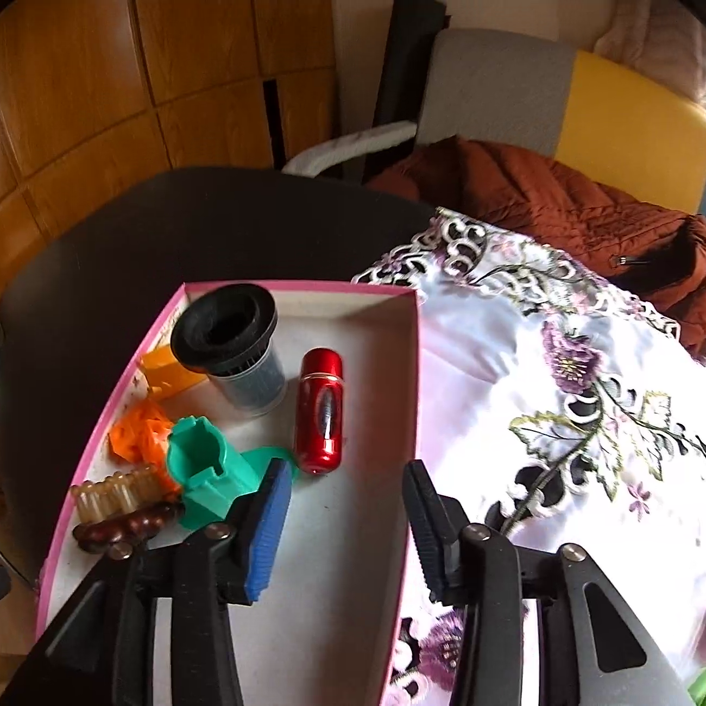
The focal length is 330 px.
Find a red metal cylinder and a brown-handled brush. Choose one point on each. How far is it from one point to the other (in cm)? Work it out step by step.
Red metal cylinder: pixel (321, 416), depth ≈ 17.0 cm
Brown-handled brush: pixel (120, 511), depth ≈ 11.5 cm
Difference across the image ≈ 9.6 cm
Depth difference = 17.0 − 11.5 = 5.5 cm
Distance = √(difference across the image² + depth difference²) = √(9.6² + 5.5²) = 11.1 cm
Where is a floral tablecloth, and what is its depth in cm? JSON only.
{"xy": [592, 408], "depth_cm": 19.0}
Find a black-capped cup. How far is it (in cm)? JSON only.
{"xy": [231, 348], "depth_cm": 14.8}
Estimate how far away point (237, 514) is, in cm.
8.5
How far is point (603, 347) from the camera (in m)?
0.220
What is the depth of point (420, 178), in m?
0.592
